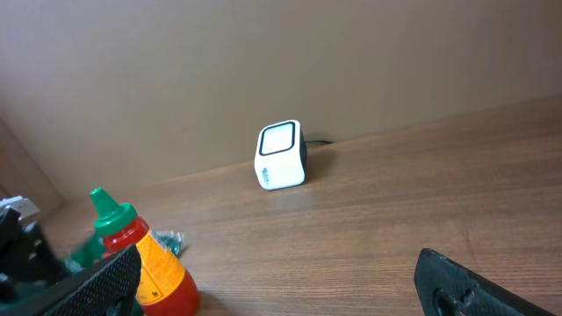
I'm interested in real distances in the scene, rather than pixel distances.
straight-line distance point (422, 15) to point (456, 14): 5.1 cm
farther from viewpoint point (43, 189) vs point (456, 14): point (43, 189)
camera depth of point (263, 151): 54.7 cm
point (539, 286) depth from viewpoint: 23.9 cm
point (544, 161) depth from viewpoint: 36.6 cm
